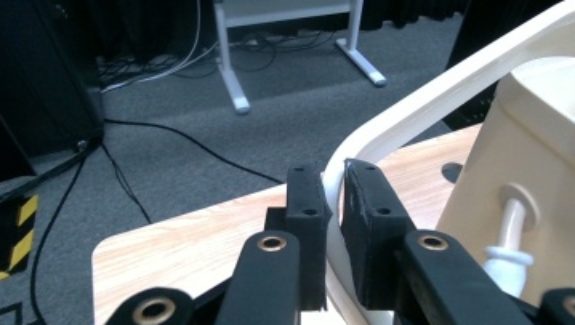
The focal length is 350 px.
Q1. How far is the bin at pixel <566, 186> from me, looking through this camera?
(a) 0.96 metres
(b) 0.21 metres
(c) 0.45 metres
A1. (b)

Q2. Depth check: which is nearer the camera, the point at <426, 172> or the point at <561, 84>?
(a) the point at <561, 84>
(b) the point at <426, 172>
A2. (a)

Q3. How much farther off is the point at <52, 229> than the point at <349, 240>?
(a) 1.11 metres
(b) 0.75 metres
A3. (a)

Q4. Give me the range from the camera to the point at <426, 48>.
(a) 2.14 metres
(b) 17.32 metres
(c) 8.63 metres
(d) 4.30 metres
A4. (a)

Q5. How far into the scene is the point at <34, 93>, counting from the camera?
(a) 0.85 metres
(b) 1.21 metres
(c) 1.72 metres
(d) 2.46 metres
A5. (b)

Q6. Please compute the straight-line distance between the bin at pixel <566, 186> and the point at <52, 229>.
(a) 2.79 metres
(b) 1.41 metres
A6. (b)

